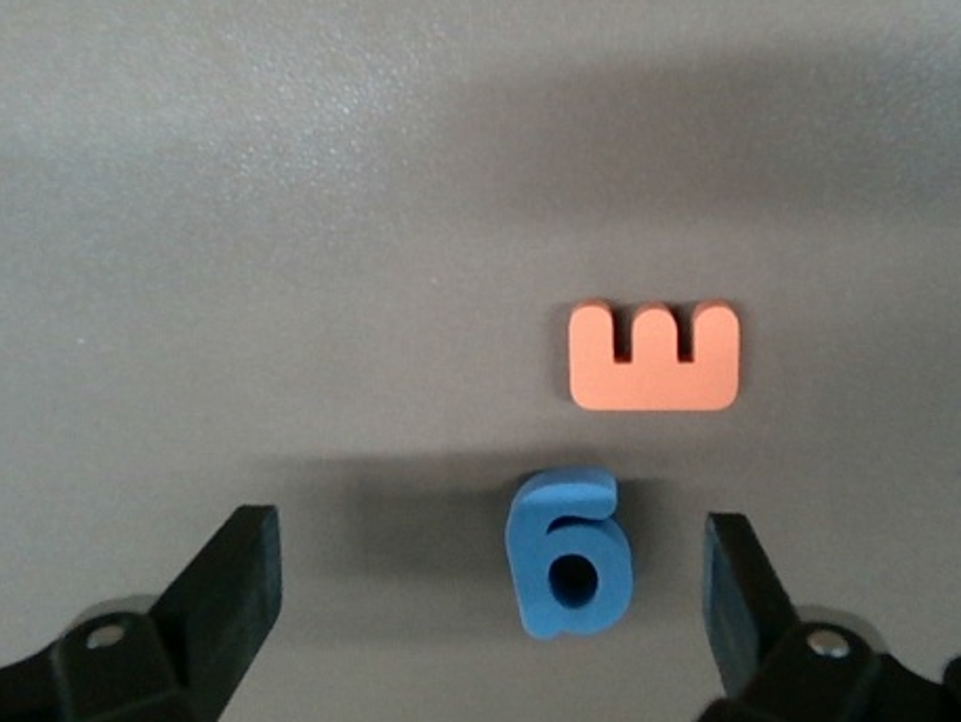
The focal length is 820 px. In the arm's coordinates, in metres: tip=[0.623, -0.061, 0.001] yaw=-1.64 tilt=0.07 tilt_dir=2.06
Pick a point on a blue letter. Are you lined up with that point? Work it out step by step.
Blue letter: pixel (566, 552)
Spot straight below the gripper: (494, 547)
Offset right in the image ≈ 0.016 m
Offset up in the image ≈ 0.002 m
Image right, in the arm's axes = (cos(yaw), sin(yaw)) = (cos(-1.64), sin(-1.64)) = (-0.069, -0.998)
Image up, in the arm's axes = (-sin(yaw), cos(yaw)) = (0.998, -0.069)
Move = offset right · image right + offset up · image up = 0.016 · (-0.069, -0.998) + 0.002 · (0.998, -0.069) = (0.001, -0.016) m
Target = tip + move = (0.623, -0.061) + (0.001, -0.016) = (0.624, -0.077) m
Distance to move = √(0.001² + (-0.016)²) = 0.016 m
Lined up (within 0.02 m)? 0.016 < 0.02, so yes
